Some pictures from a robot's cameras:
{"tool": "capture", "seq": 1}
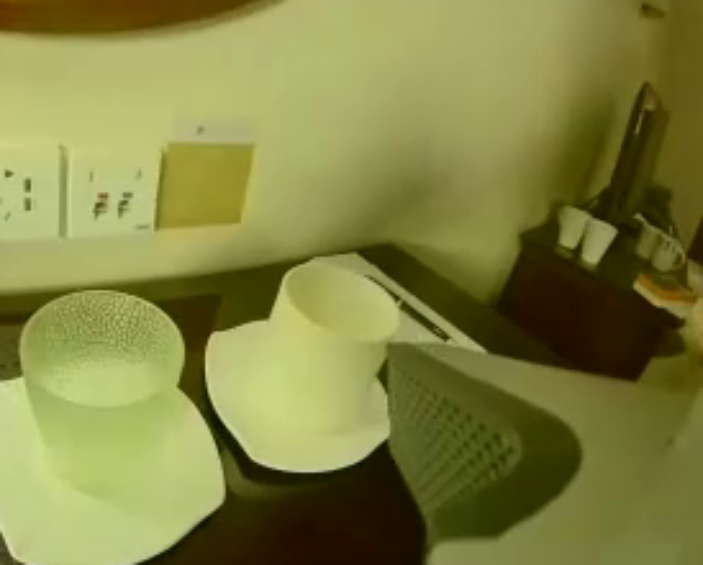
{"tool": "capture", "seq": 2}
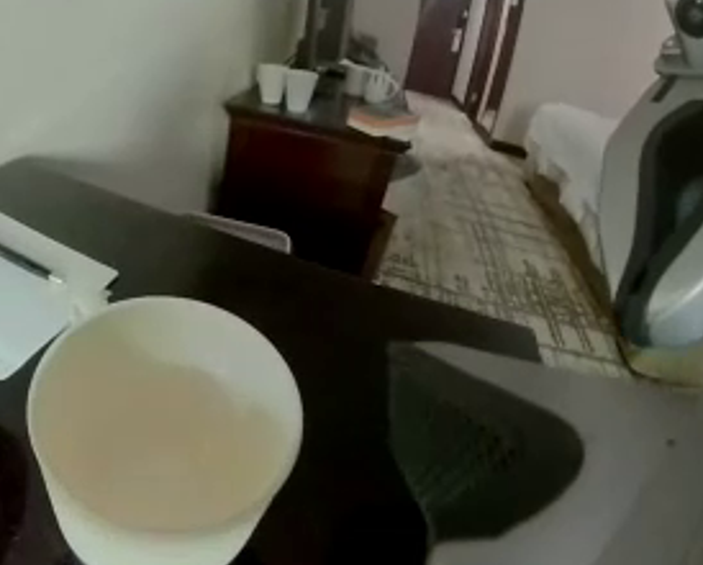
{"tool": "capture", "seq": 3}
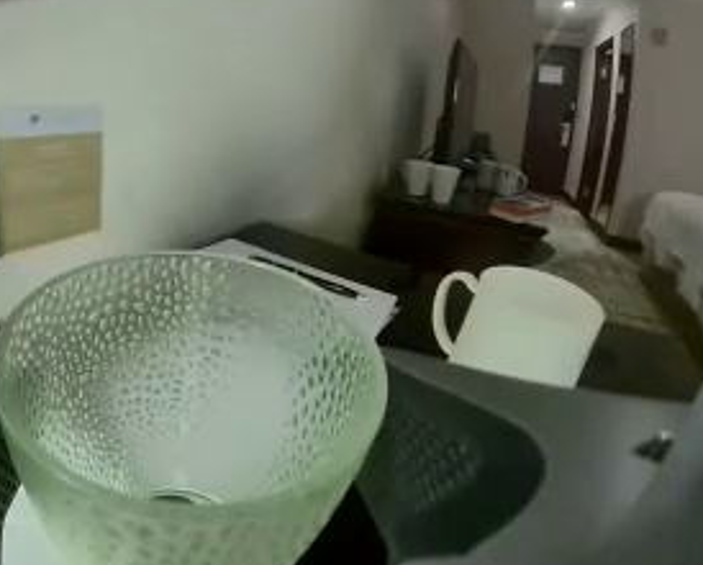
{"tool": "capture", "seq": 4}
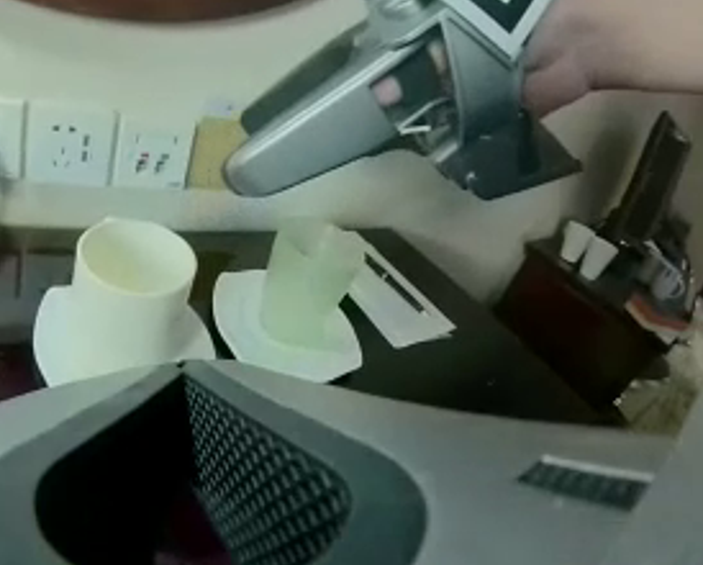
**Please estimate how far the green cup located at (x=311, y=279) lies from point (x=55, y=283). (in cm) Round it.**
24 centimetres.

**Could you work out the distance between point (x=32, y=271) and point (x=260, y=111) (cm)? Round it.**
27 centimetres.

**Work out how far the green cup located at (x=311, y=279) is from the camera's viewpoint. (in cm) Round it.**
32 centimetres.

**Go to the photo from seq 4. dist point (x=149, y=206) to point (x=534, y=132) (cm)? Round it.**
39 centimetres.

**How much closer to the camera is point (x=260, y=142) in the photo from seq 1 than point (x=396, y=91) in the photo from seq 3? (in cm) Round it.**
83 centimetres.

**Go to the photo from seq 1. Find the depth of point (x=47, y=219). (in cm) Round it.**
26 centimetres.

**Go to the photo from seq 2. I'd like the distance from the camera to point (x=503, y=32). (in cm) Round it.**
359 centimetres.

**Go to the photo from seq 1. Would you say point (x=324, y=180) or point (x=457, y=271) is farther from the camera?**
Point (x=457, y=271).

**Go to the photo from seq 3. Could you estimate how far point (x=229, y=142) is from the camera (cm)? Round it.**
45 centimetres.

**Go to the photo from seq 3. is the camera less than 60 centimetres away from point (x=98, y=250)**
Yes.

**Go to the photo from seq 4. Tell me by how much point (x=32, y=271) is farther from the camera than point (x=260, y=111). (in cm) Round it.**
6 centimetres.

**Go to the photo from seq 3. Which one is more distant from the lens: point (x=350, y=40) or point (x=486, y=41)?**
Point (x=486, y=41).

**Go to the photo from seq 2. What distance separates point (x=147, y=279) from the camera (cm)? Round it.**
26 centimetres.

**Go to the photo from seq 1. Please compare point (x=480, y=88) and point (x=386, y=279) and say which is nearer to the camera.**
Point (x=386, y=279).

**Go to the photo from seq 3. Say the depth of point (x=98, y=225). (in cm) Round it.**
30 centimetres.

